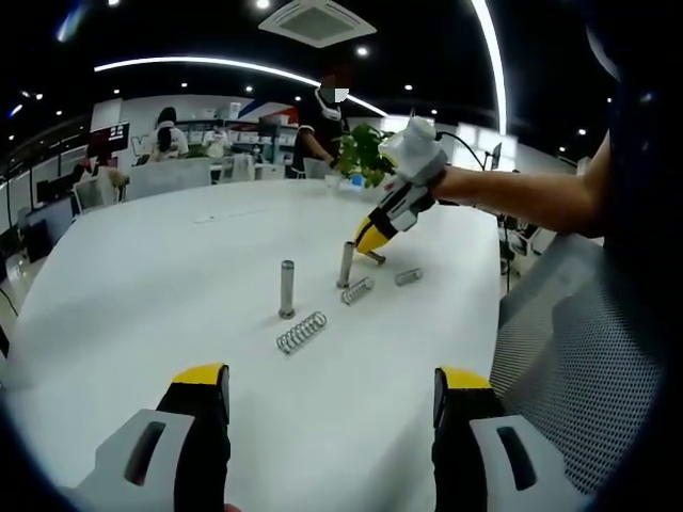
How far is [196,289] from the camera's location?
228 mm

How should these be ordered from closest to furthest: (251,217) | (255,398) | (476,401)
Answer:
(476,401) < (255,398) < (251,217)

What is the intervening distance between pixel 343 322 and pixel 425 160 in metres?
0.213

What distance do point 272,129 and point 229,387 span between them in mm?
4335

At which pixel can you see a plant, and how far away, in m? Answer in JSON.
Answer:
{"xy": [363, 156], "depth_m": 0.780}

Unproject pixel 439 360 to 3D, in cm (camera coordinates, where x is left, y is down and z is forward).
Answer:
(-9.4, 8.9, 18.5)

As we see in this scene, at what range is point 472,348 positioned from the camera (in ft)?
0.656

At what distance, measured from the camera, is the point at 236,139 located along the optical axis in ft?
12.487

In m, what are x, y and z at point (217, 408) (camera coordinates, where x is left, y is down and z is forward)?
(0.050, 0.058, 0.069)

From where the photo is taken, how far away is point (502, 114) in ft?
9.184

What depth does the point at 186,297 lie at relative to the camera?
0.212m

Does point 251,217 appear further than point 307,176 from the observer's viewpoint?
No

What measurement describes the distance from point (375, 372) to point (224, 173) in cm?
299.3

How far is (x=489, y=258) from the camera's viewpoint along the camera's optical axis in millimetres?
477

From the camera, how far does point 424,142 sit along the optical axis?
230 mm

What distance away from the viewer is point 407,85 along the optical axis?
332.1 cm

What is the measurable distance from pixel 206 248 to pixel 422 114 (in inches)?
208.85

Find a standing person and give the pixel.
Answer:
[317,123]

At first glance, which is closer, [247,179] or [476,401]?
[476,401]
